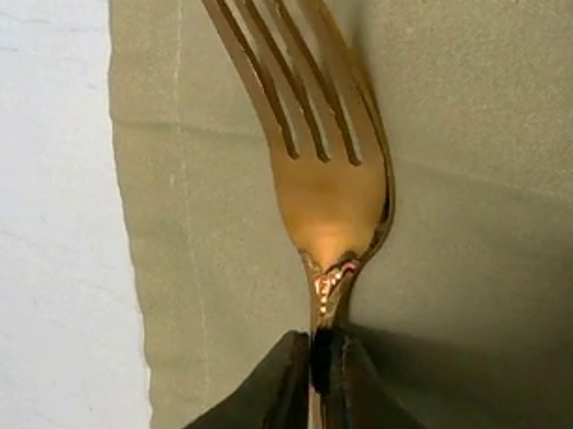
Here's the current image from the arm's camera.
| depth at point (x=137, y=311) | 195 millimeters |
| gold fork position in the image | (x=317, y=165) |
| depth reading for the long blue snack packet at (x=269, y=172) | Not in the image |
